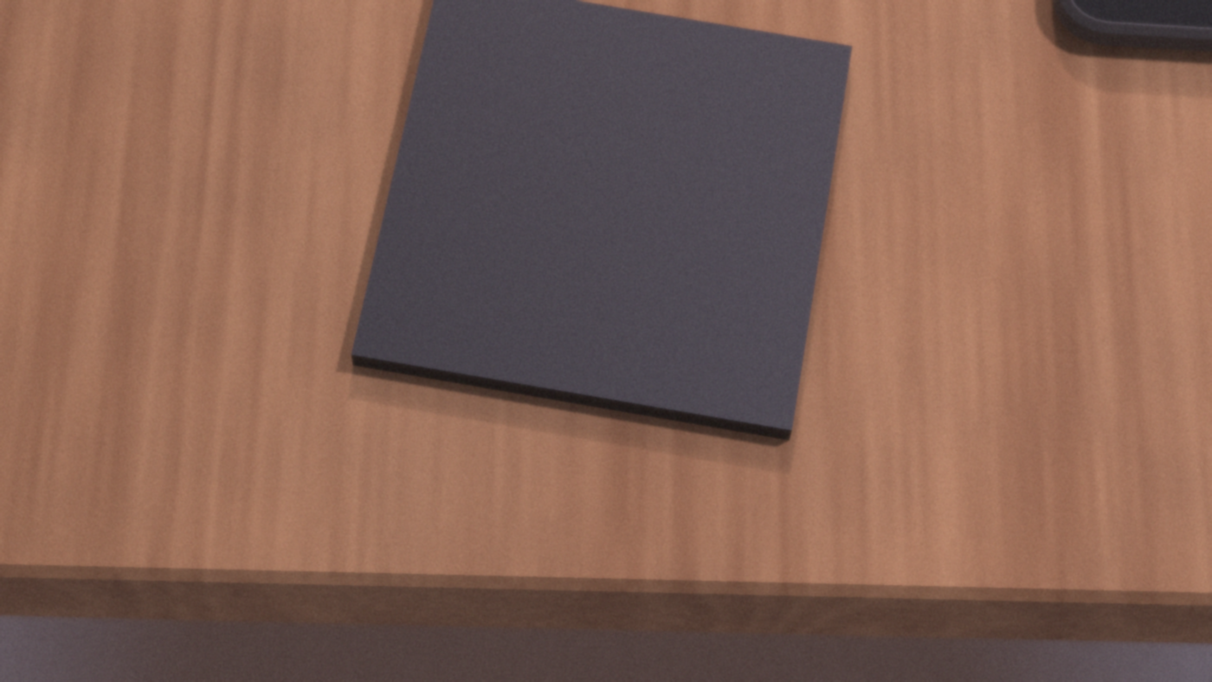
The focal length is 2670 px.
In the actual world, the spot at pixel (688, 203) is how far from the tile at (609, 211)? Straight-line distance, the spot at pixel (688, 203) to the tile at (609, 211): 16 millimeters.
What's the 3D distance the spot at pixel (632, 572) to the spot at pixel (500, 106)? The direct distance between the spot at pixel (632, 572) and the spot at pixel (500, 106) works out to 103 millimeters.
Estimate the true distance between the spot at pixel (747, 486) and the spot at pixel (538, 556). The Euclidean distance from the spot at pixel (747, 486) to the spot at pixel (538, 556) measures 43 millimeters.
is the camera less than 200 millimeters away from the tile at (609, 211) No.
